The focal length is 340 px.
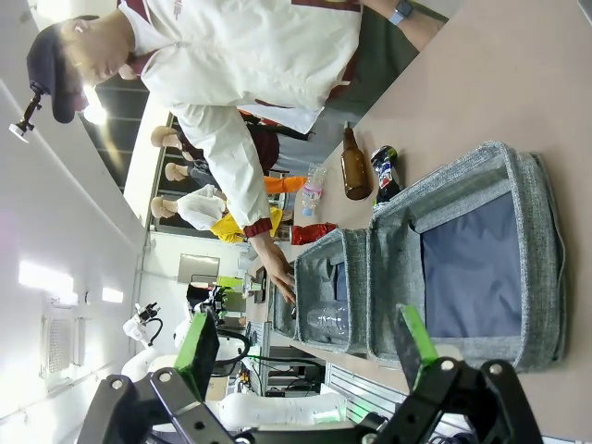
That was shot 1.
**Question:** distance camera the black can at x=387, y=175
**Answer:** 0.57 metres

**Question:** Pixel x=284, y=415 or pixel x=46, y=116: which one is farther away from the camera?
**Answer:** pixel x=46, y=116

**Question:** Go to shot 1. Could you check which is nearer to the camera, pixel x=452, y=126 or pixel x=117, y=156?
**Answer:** pixel x=452, y=126

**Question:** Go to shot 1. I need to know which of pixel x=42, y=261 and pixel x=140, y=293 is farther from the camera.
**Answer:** pixel x=140, y=293

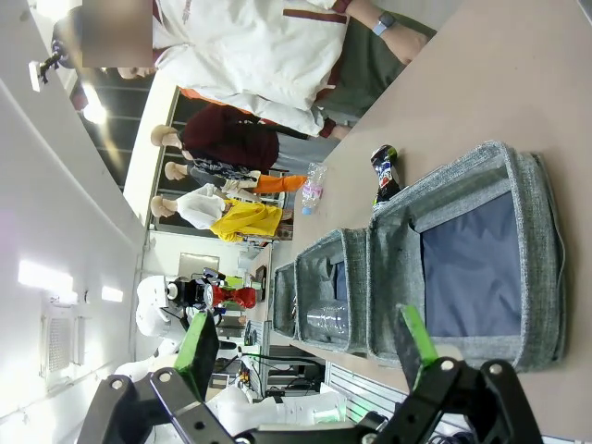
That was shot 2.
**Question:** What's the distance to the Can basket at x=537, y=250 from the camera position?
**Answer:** 0.24 metres

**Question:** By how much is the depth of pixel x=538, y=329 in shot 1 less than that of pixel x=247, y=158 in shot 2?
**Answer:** 1.89 metres

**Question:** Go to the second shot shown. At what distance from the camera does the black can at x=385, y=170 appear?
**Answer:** 0.58 metres

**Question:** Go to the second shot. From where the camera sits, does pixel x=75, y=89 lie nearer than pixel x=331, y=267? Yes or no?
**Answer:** no

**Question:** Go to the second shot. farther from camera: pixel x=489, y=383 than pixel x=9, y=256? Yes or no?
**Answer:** no

